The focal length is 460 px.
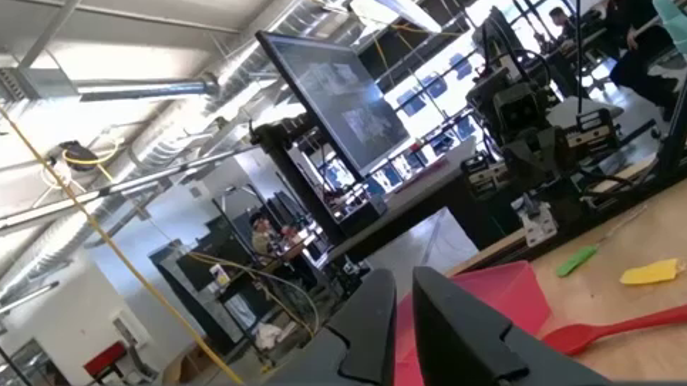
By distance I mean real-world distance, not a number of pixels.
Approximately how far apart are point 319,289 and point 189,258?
57.87 inches

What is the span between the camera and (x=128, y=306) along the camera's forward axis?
543.5cm

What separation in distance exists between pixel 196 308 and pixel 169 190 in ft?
4.565

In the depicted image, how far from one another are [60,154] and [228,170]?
67.34 inches

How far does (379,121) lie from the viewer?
4.774 feet

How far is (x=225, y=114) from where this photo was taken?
529.3 cm

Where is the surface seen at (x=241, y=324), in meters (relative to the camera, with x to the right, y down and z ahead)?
(-1.150, 1.472, 5.172)

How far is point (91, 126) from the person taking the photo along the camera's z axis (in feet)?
14.499

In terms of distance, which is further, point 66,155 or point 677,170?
point 66,155

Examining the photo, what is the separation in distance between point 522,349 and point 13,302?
6385mm

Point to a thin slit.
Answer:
(401, 288)

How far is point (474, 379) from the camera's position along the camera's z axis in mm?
65

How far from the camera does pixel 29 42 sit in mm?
3150

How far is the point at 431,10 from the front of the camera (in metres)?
5.203

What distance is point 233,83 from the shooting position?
16.258 ft

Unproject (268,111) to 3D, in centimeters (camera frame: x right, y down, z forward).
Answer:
(-90.6, -97.4, 559.8)

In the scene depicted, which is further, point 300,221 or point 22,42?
point 300,221

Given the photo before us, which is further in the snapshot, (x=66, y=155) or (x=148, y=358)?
(x=148, y=358)
